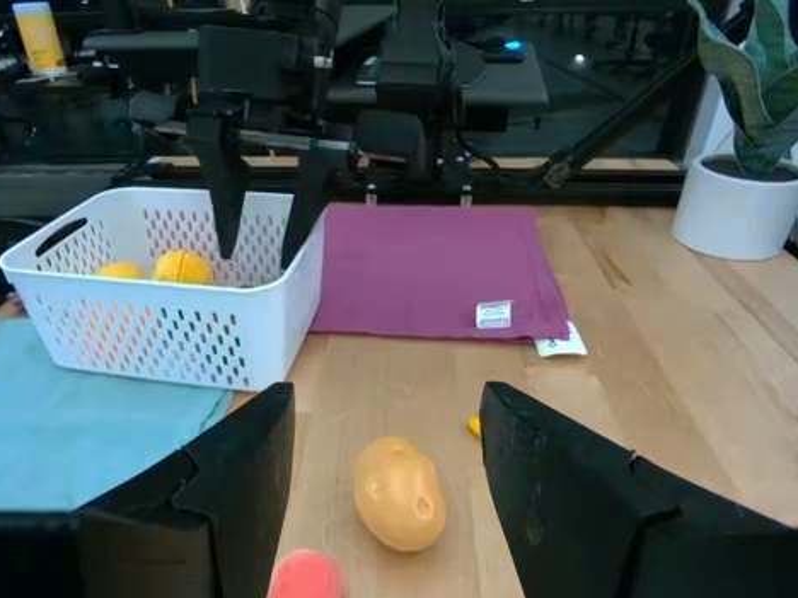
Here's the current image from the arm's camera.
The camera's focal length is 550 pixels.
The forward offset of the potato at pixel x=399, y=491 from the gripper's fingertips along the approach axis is 116 millimetres.
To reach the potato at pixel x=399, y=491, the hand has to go right.
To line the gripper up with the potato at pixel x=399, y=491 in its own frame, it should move 17 millimetres to the right and 110 millimetres down.
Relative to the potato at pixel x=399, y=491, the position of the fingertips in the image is higher.
